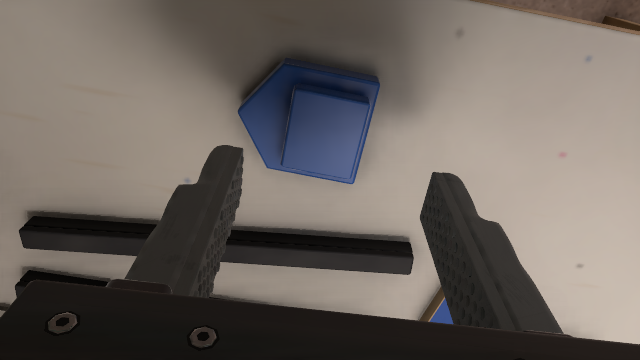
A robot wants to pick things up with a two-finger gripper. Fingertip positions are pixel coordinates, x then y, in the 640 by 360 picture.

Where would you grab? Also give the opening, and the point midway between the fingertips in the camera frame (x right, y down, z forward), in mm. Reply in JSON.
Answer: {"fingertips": [[216, 101], [390, 136]], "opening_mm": 80, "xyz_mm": [-7, -28, 208]}

